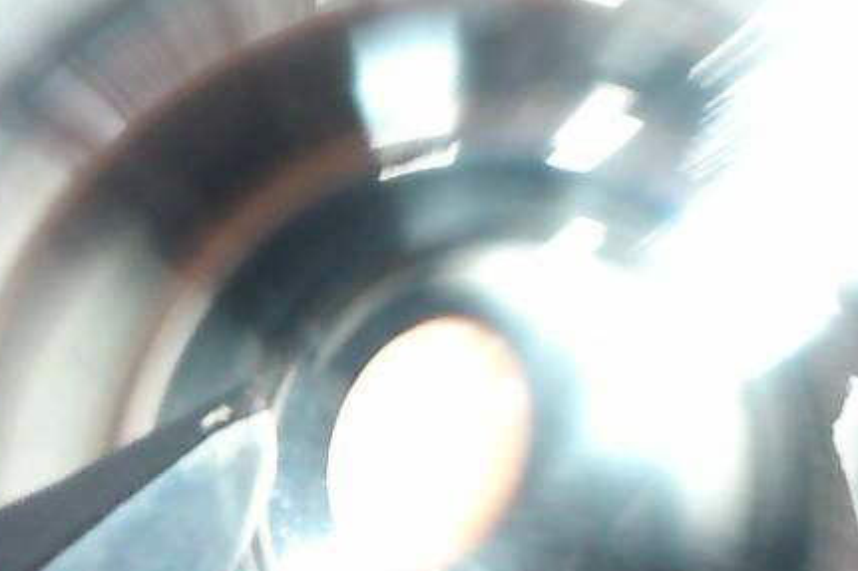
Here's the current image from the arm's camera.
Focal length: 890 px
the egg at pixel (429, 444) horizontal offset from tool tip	left 38 millimeters
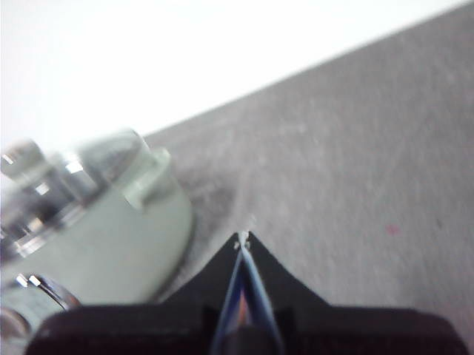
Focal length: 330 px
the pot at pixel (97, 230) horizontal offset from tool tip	left 132 millimeters
